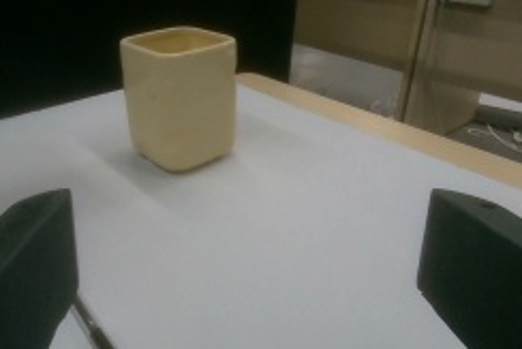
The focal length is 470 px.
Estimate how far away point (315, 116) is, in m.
0.535
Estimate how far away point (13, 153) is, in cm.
46.8
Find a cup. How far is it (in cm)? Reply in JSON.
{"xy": [178, 61], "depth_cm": 37.0}
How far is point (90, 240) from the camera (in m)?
0.344
